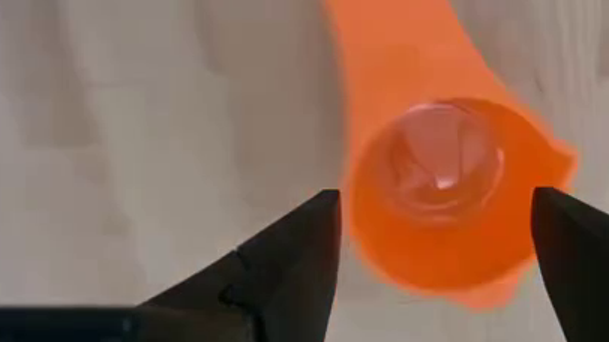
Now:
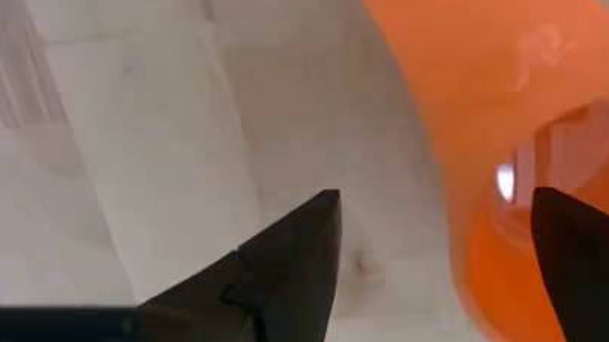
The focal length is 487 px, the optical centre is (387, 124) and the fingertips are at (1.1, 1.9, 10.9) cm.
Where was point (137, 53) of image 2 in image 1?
[158, 92]
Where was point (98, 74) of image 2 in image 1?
[128, 107]
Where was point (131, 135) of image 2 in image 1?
[150, 154]
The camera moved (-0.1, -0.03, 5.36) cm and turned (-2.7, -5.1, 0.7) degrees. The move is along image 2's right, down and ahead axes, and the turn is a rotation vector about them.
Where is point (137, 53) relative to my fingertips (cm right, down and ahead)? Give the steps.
Same point in image 1: (158, 92)
Lens distortion: small
With the camera's turn undone = (158, 92) rotated by (2.7, 5.1, -0.7) degrees = (208, 73)
Parallax in x = 208 - 137 = 71 px
Pixels from centre = 208 - 387 = -179 px
Depth = (focal length · move right - pixels from centre · move ahead) / parallax = (487 · (-0.1) - (-179) · 5.36) / 71 = (-48.7 - (-959.44)) / 71 = 910.74 / 71 = 12.8 cm
Right of the camera = (x - centre x) · depth / focal length = (137 - 387) · 12.8 / 487 = -6.6 cm
Down from the camera = (y - centre y) · depth / focal length = (53 - 124) · 12.8 / 487 = -1.9 cm
Offset = (right, down, depth) - fingertips = (-6.6, -1.9, 12.8) - (1.1, 1.9, 10.9) = (-7.7, -3.8, 1.9) cm
Between the fingers? no
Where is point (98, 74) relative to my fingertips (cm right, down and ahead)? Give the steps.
Same point in image 1: (128, 107)
Lens distortion: small
With the camera's turn undone = (128, 107) rotated by (2.7, 5.1, -0.7) degrees = (180, 88)
Parallax in x = 180 - 98 = 82 px
Pixels from centre = 180 - 387 = -207 px
Depth = (focal length · move right - pixels from centre · move ahead) / parallax = (487 · (-0.1) - (-207) · 5.36) / 82 = (-48.7 - (-1109.52)) / 82 = 1060.82 / 82 = 12.9 cm
Right of the camera ≈ -7.8 cm
Down from the camera ≈ -1.4 cm
Offset = (right, down, depth) - fingertips = (-7.8, -1.4, 12.9) - (1.1, 1.9, 10.9) = (-8.9, -3.3, 2.0) cm
Between the fingers? no
